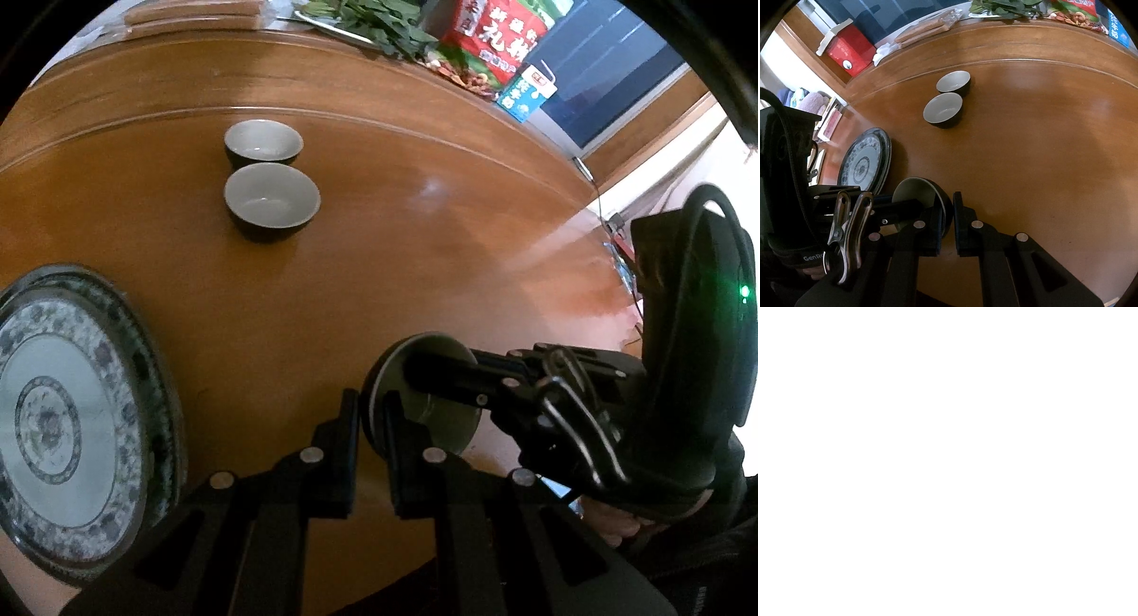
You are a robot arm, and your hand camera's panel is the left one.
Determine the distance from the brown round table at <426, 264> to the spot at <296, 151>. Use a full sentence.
The direct distance between the brown round table at <426, 264> and the spot at <296, 151> works out to 13.7 centimeters.
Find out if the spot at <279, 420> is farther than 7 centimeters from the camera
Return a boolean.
true
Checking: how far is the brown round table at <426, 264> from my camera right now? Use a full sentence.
The z-distance from the camera to the brown round table at <426, 264> is 23.5 centimeters.
